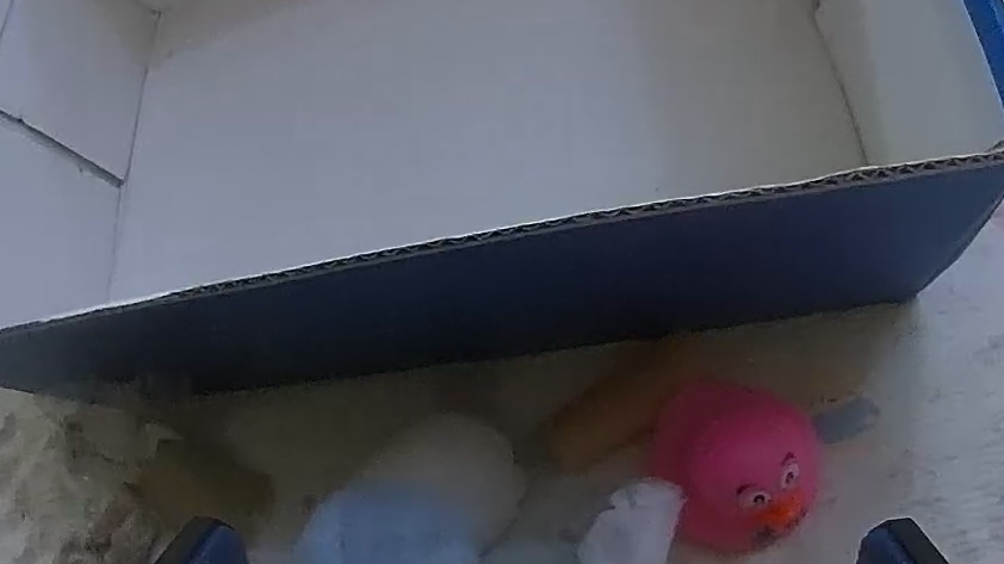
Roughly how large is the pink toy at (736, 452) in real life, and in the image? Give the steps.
Actual size ≈ 4.1 cm
Endpoints: (717, 550), (750, 388)
Apparent size = √((750 - 717)² + (550 - 388)²) = 165 px
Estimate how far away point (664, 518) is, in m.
0.172
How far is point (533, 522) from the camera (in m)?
0.203
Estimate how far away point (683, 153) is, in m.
0.237
